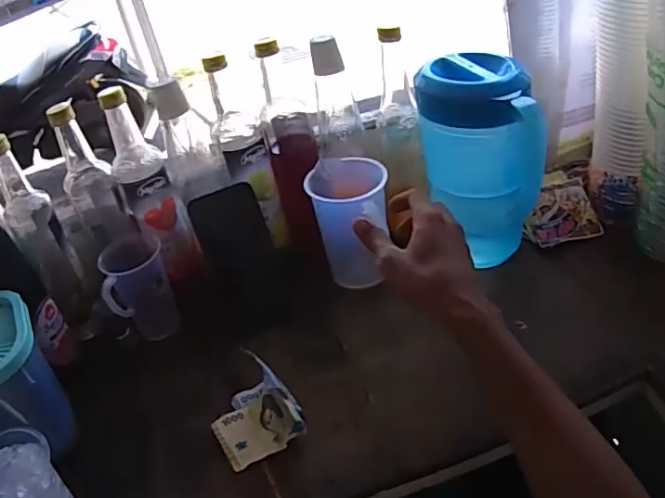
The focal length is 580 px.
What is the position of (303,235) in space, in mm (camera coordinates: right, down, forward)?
(-37, -17, 741)

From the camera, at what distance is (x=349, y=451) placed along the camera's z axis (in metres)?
0.504

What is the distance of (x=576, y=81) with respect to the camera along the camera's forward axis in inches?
28.85

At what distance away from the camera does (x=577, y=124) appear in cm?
77.0

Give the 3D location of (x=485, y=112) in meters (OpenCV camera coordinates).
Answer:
(0.153, -0.135, 0.544)

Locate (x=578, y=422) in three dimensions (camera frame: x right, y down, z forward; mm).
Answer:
(177, 116, 365)

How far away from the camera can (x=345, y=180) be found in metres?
0.661

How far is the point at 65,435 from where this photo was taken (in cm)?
55.2

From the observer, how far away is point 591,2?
0.669 metres

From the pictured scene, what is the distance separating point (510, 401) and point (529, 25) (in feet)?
1.645

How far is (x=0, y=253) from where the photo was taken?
52.5 centimetres

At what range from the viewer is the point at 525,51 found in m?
0.690

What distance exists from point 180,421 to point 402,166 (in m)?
0.400

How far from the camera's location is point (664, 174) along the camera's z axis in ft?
1.944
